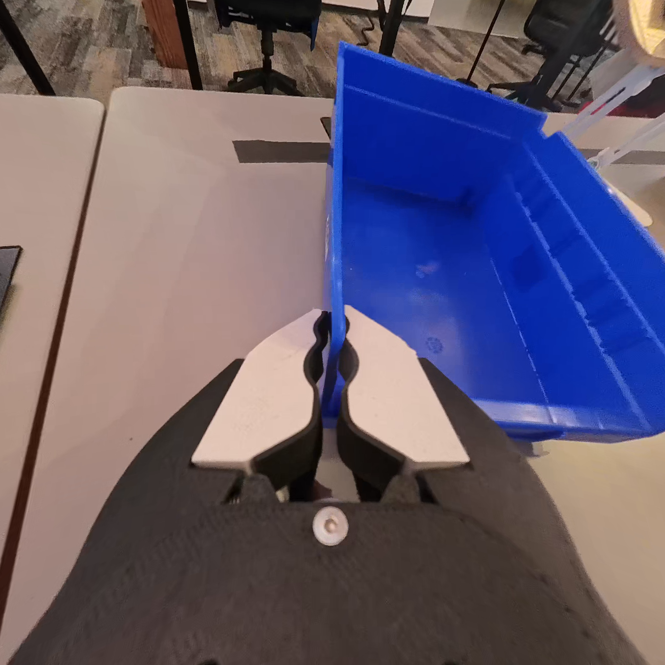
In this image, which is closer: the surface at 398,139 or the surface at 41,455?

surface at 41,455

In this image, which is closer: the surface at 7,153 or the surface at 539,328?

surface at 539,328

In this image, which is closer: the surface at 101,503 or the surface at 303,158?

surface at 101,503

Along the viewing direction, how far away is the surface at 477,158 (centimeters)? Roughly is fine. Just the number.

29

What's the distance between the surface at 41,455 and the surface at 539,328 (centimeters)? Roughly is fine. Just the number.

36

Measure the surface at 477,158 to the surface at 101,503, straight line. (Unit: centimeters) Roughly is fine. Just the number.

42

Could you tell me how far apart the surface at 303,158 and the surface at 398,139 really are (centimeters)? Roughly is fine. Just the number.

13

